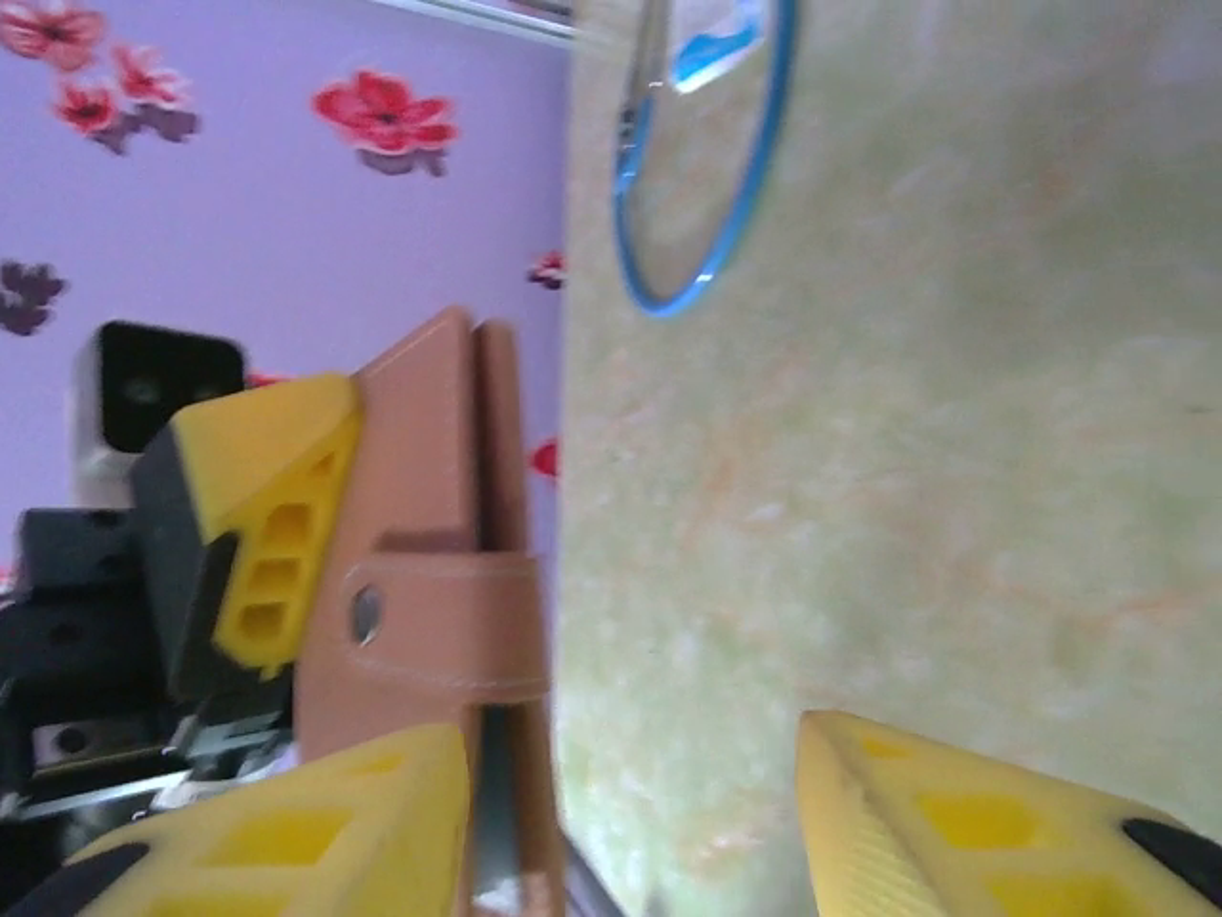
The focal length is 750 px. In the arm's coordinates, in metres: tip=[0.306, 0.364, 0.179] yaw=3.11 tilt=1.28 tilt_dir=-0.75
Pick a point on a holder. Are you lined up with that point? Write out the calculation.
Holder: at (430, 574)
Where the gripper would land if it went straight down: right of the image
Gap right in the image ~ -0.030 m
Gap up in the image ~ 0.025 m
Image right, in the arm's axes = (cos(yaw), sin(yaw)) = (cos(3.11), sin(3.11)) = (-1.000, 0.032)
Image up, in the arm's axes = (-sin(yaw), cos(yaw)) = (-0.032, -1.000)
Move = gap right * image right + gap up * image up = -0.030 * (-1.000, 0.032) + 0.025 * (-0.032, -1.000) = (0.029, -0.026) m
Target = tip + move = (0.306, 0.364) + (0.029, -0.026) = (0.335, 0.338) m
Distance to move = sqrt(0.029**2 + (-0.026)**2) = 0.039 m
Lined up (within 0.02 m)? 0.039 >= 0.02, so no
